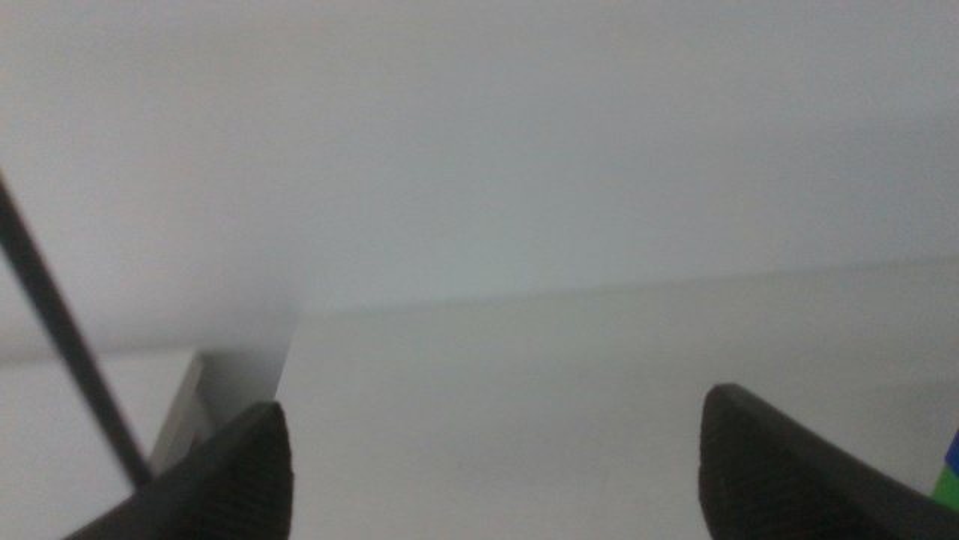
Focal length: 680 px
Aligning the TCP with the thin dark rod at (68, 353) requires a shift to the left.
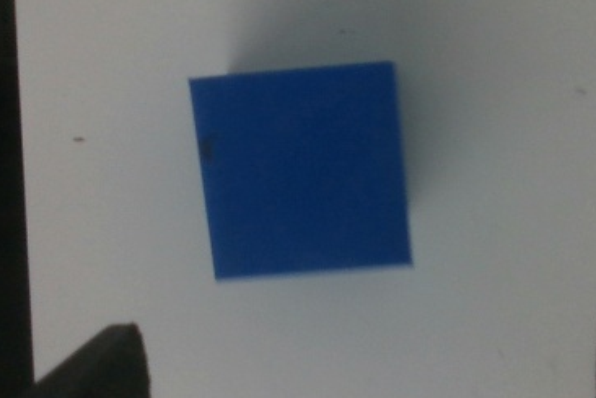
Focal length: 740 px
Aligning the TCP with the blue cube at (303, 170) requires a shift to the left.
